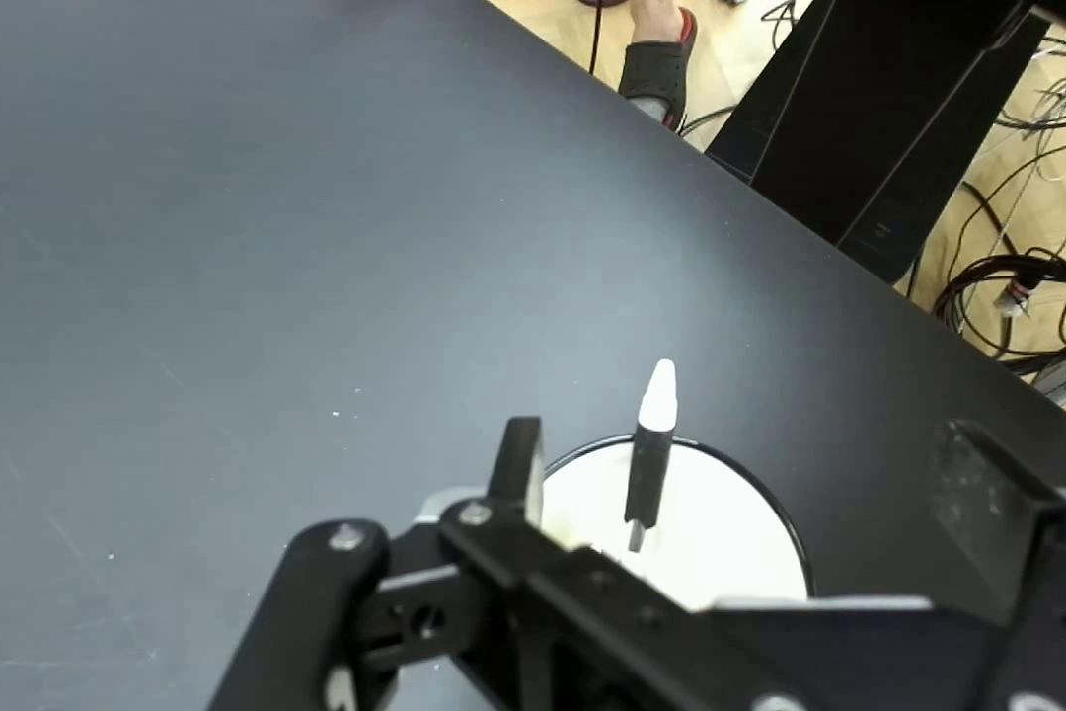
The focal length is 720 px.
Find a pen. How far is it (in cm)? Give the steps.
Position in the image: (656, 413)
Opposite edges: (633, 551), (666, 359)
Size in the image = sqrt((666 - 633)**2 + (551 - 359)**2) = 195 px
Real size ~ 5.8 cm
Distance from the camera = focal length * real size / size in the image = 720 * 5.8 / 195 = 21.4 cm
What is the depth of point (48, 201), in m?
0.328
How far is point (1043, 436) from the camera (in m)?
0.327
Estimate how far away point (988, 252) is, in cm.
127.1
